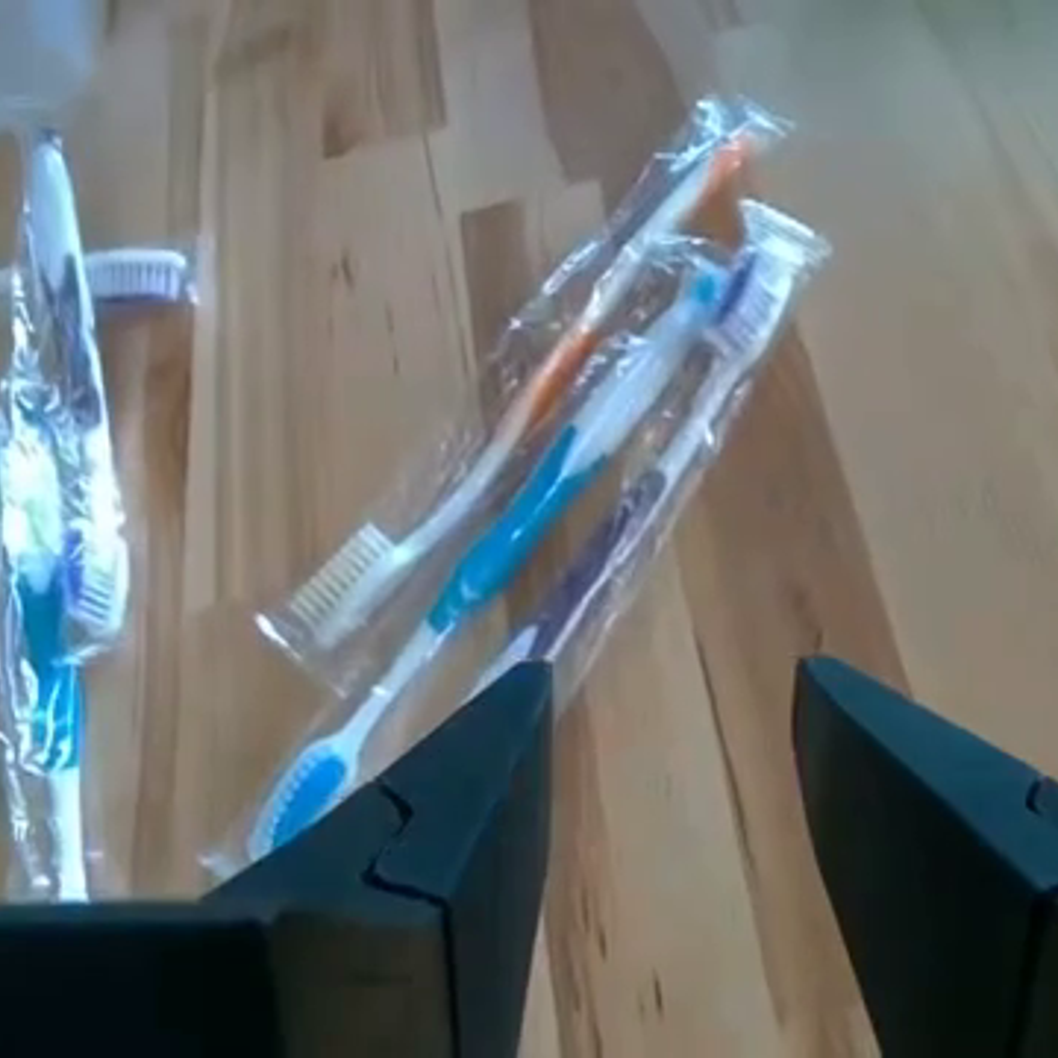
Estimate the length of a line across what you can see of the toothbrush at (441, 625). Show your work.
Physical span: about 18.6 cm
Endpoints: (254, 856), (725, 277)
Span in pixels = sqrt((725 - 254)^2 + (856 - 277)^2) = 746 px
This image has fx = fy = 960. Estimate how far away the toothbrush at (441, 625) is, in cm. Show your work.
Distance = focal length * physical span / span in pixels = 960 * 18.6 / 746 = 23.9 cm
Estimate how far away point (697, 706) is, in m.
0.216
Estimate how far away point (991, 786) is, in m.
0.073
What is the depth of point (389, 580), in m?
0.241
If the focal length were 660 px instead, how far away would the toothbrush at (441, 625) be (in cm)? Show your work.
Distance = focal length * physical span / span in pixels = 660 * 18.6 / 746 = 16.5 cm
